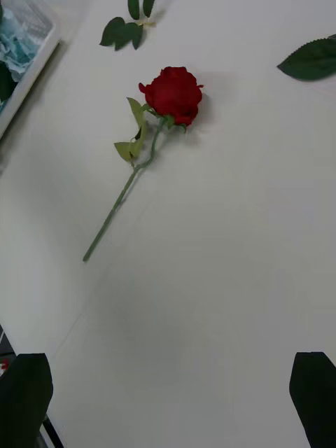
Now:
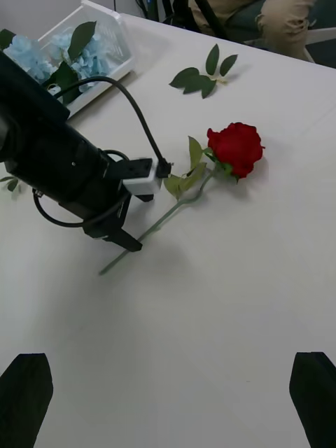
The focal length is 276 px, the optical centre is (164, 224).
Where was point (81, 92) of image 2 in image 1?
[16, 81]
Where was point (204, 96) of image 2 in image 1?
[135, 47]
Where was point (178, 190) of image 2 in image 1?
[130, 157]
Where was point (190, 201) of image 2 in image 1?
[146, 164]
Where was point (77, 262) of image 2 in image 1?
[60, 255]
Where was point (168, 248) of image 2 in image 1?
[136, 218]
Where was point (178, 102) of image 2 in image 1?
[113, 62]
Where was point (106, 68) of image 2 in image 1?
[32, 47]
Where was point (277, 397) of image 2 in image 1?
[262, 330]
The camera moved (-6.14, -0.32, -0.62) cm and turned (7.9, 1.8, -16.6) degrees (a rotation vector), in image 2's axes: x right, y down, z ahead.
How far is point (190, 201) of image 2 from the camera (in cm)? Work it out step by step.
In image 1: (146, 164)
Lens distortion: small
With the camera's turn undone = (146, 164) rotated by (-7.9, -1.8, 16.6) degrees = (150, 199)
Parallax in x = 150 - 190 = -40 px
Pixels from centre = 150 - 164 = -14 px
Depth = (focal length * move right - pixels from centre * move ahead) / parallax = (276 * (-6.14) - (-14) * (-0.62)) / (-40) = (-1694.64 - 8.68) / (-40) = -1703.32 / (-40) = 42.6 cm
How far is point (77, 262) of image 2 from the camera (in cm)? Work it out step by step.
In image 1: (60, 255)
Lens distortion: small
With the camera's turn undone = (60, 255) rotated by (-7.9, -1.8, 16.6) degrees = (38, 261)
Parallax in x = 38 - 77 = -39 px
Pixels from centre = 38 - 164 = -126 px
Depth = (focal length * move right - pixels from centre * move ahead) / parallax = (276 * (-6.14) - (-126) * (-0.62)) / (-39) = (-1694.64 - 78.12) / (-39) = -1772.76 / (-39) = 45.5 cm
